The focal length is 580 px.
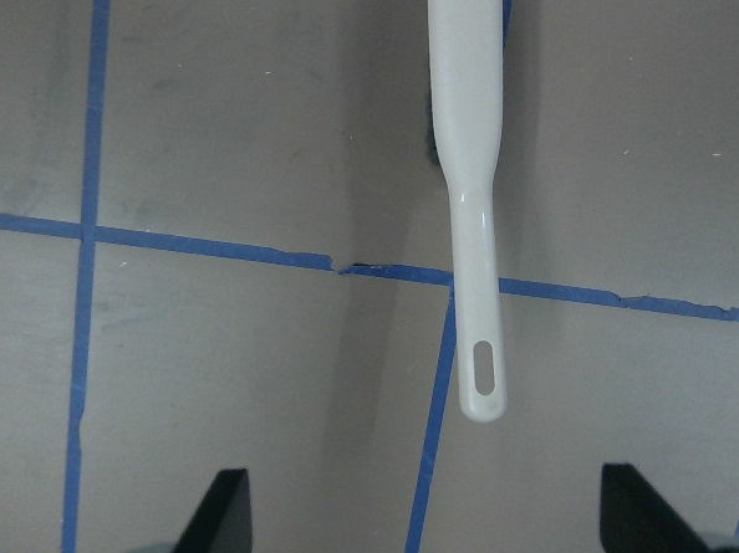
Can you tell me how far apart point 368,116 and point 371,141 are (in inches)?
0.60

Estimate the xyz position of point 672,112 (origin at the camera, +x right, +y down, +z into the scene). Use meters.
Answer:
(0.191, -0.104, 0.356)

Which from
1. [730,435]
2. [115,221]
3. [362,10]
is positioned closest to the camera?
[362,10]

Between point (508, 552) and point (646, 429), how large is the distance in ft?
0.434

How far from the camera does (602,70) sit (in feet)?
1.150

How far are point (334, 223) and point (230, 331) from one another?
9.9 cm

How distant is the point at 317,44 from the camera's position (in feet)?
1.136

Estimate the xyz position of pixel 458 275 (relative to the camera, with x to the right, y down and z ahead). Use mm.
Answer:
(48, -1, 309)

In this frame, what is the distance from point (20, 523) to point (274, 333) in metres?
0.226

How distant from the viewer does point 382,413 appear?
1.290ft

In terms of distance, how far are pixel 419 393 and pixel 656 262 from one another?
7.06 inches

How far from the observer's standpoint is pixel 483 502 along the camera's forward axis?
407 mm

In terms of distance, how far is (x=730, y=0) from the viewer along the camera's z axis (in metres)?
0.343

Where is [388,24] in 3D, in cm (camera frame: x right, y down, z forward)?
(1.2, -15.3, 34.4)

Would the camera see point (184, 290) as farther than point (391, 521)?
No

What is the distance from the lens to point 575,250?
14.66 inches

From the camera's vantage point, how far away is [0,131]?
35.4 cm

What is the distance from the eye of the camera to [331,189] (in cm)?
36.3

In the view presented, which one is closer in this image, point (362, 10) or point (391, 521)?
point (362, 10)

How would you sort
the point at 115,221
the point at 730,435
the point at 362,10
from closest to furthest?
the point at 362,10
the point at 115,221
the point at 730,435

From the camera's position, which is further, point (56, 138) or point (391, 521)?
point (391, 521)

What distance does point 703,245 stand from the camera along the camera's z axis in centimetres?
37.3

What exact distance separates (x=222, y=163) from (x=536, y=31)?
0.689 feet
